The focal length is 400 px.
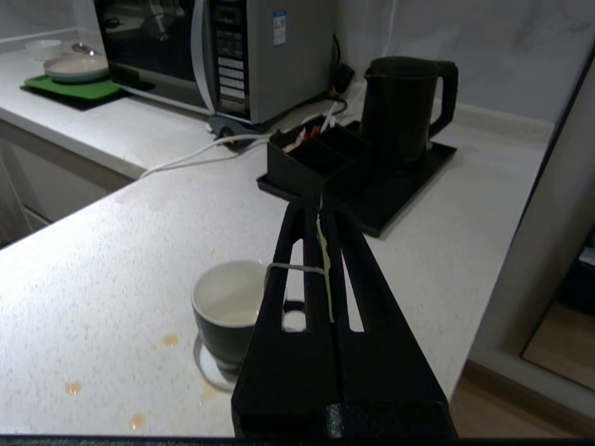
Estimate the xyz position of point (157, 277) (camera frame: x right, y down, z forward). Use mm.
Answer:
(-185, 73, 527)

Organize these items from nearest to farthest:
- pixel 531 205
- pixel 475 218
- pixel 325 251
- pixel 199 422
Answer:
1. pixel 325 251
2. pixel 199 422
3. pixel 475 218
4. pixel 531 205

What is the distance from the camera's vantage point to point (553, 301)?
3.515ft

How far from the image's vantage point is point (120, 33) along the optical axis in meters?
0.94

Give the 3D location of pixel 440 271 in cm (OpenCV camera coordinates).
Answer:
(19.6, 6.7, 56.0)

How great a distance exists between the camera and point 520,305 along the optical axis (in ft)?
3.69

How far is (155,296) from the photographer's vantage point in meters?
0.50

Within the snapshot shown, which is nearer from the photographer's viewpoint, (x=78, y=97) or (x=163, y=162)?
(x=163, y=162)

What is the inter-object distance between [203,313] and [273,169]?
36.2 cm

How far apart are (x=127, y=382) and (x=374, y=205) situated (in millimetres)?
444

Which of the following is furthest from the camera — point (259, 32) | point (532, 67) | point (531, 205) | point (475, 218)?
point (531, 205)

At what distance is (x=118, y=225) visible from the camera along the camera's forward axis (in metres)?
0.62

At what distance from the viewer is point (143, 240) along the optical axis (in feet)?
1.93

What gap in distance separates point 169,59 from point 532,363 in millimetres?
1293

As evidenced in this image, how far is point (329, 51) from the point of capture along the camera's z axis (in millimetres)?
1026

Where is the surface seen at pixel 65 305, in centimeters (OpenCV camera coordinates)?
(-28.6, 10.2, 48.4)

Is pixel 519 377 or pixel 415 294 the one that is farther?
pixel 519 377

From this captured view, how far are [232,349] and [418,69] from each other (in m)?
0.56

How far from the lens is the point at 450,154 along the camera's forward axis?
0.81 meters

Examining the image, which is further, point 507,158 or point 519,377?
point 519,377

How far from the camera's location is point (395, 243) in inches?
23.74

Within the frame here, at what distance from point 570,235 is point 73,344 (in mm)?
1051

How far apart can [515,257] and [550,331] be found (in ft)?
2.34
